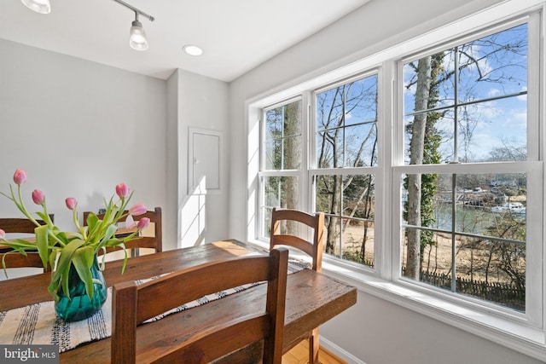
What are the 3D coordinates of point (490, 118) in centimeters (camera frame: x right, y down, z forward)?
(115, -33, 128)

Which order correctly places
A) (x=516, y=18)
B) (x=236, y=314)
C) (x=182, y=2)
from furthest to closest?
(x=182, y=2), (x=516, y=18), (x=236, y=314)

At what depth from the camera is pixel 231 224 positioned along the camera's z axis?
292cm

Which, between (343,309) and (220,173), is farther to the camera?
(220,173)

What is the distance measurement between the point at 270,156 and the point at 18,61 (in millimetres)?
2404

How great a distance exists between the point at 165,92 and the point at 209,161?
3.25 feet

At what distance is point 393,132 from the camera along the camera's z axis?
1.62 metres

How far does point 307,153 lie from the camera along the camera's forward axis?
7.15 feet

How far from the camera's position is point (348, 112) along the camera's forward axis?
6.35ft

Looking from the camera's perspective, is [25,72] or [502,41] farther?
[25,72]

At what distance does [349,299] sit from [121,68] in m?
3.05

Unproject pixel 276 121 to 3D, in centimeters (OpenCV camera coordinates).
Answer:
(4, -65, 262)

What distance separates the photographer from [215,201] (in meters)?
2.87

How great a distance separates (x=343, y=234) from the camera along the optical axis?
1931mm

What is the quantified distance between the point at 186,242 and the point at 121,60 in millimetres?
1983

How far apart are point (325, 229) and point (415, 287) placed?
756mm

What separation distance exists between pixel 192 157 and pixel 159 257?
4.71 ft

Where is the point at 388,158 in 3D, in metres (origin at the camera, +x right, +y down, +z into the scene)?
(0.78, -0.16, 1.62)

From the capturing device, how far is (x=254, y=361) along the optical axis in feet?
2.45

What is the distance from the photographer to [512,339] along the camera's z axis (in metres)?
1.08

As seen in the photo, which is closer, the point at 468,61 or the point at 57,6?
the point at 468,61

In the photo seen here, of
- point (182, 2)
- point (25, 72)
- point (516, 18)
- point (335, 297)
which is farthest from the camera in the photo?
point (25, 72)

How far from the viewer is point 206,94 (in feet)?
9.17
